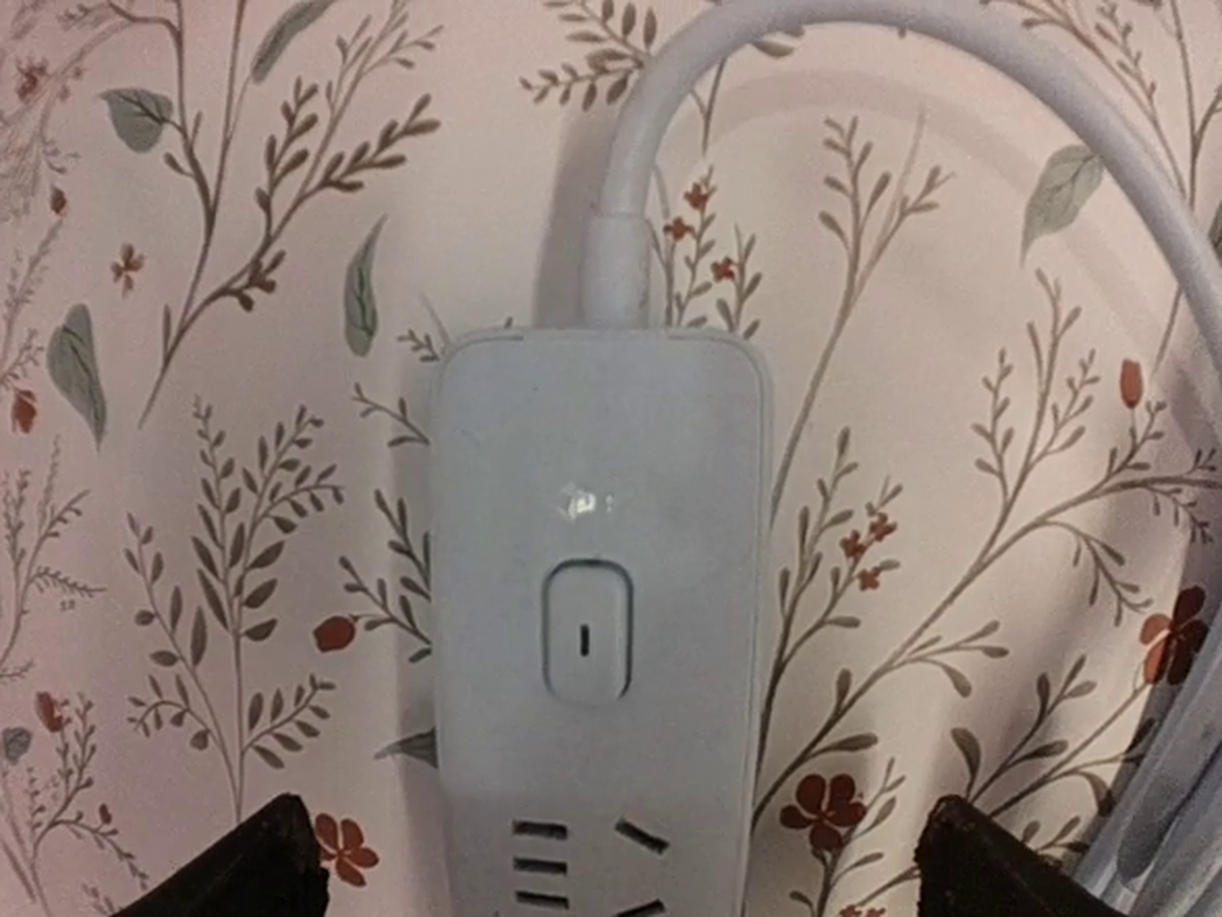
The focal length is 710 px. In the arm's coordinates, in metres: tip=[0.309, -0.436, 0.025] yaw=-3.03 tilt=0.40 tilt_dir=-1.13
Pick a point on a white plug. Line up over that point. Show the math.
White plug: pixel (602, 459)
Where the gripper would land: (618, 851)
Gap right in the picture: about -0.002 m
Gap up in the picture: about 0.057 m
Picture right, in the arm's axes = (cos(yaw), sin(yaw)) = (cos(-3.03), sin(-3.03)) = (-0.994, -0.111)
Picture up, in the arm's axes = (-sin(yaw), cos(yaw)) = (0.111, -0.994)
Move = gap right * picture right + gap up * picture up = -0.002 * (-0.994, -0.111) + 0.057 * (0.111, -0.994) = (0.008, -0.056) m
Target = tip + move = (0.309, -0.436) + (0.008, -0.056) = (0.317, -0.492) m
Distance to move = sqrt(0.008^2 + (-0.056)^2) = 0.057 m
Lined up already (within 0.02 m)? 0.057 >= 0.02, so no
